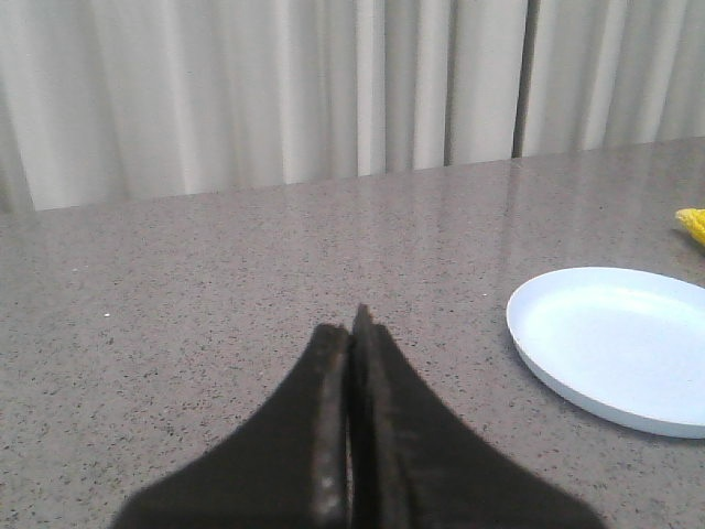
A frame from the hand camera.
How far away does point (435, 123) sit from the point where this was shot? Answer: The depth is 775 mm.
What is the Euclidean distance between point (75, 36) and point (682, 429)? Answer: My estimate is 686 mm.
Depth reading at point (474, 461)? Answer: Estimated at 69 mm.
